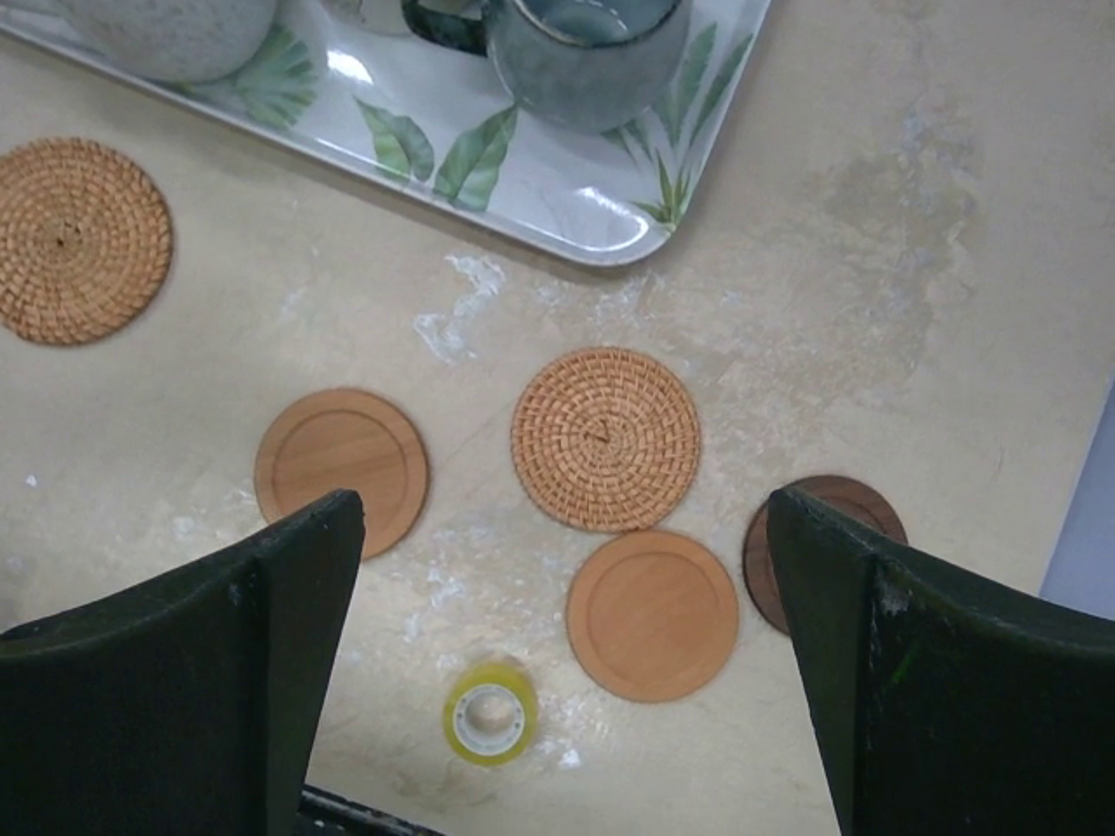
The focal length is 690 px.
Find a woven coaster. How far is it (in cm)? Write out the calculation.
Pixel: (82, 213)
Edges: (86, 140), (86, 342)
Size in pixels = 342 - 140 = 202 px
True size ≈ 10.6 cm
Depth = focal length × true size / size in pixels = 690 × 10.6 / 202 = 36.2 cm
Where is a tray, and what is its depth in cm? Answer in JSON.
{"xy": [408, 114], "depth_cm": 35.8}
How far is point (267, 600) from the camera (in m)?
0.103
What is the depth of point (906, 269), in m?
0.373
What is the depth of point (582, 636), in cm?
35.7
